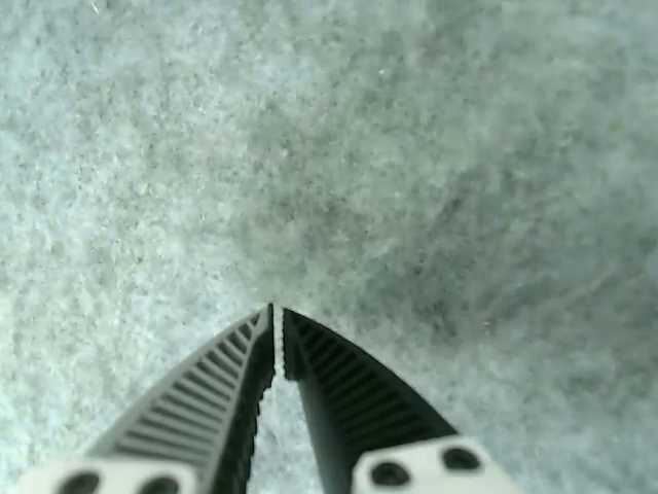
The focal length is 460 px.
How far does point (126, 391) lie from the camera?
16.2cm

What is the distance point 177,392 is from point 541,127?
100mm

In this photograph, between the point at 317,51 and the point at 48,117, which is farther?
the point at 48,117

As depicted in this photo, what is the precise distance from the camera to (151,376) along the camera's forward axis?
15.7 cm

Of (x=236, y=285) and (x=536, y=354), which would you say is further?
(x=236, y=285)

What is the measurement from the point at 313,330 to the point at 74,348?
0.104 meters

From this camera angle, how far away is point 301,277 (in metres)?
0.135

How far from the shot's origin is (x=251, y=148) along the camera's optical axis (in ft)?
0.443

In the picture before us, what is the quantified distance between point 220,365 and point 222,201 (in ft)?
0.186

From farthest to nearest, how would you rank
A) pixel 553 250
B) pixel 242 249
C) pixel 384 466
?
1. pixel 242 249
2. pixel 553 250
3. pixel 384 466

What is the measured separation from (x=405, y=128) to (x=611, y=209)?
0.052 m

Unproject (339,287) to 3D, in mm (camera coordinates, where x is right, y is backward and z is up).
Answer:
(4, -131, -11)

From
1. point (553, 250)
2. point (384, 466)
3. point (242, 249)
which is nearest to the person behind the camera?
point (384, 466)

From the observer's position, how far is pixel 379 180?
0.406ft

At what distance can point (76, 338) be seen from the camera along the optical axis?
16.7 centimetres

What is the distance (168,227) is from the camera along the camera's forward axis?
14.8 cm

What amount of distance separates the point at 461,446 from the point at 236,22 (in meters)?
0.121

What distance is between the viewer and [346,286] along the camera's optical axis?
13.1 cm

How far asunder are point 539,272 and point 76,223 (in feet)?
0.480

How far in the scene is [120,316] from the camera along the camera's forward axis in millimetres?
159

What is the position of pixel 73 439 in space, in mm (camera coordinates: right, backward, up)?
(-94, -173, -71)

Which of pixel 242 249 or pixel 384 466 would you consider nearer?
pixel 384 466

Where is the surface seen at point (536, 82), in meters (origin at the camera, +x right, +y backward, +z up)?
(0.049, -0.109, 0.038)
